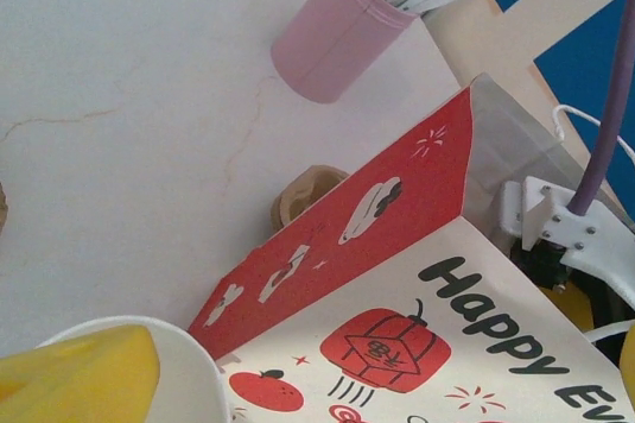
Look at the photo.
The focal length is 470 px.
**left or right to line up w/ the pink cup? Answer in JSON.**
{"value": "left"}

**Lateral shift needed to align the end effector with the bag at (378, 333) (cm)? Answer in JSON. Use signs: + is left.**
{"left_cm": 0.3}

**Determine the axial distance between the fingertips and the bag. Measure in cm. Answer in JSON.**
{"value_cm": 7.0}

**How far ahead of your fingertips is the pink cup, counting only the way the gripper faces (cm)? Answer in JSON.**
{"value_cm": 43.8}

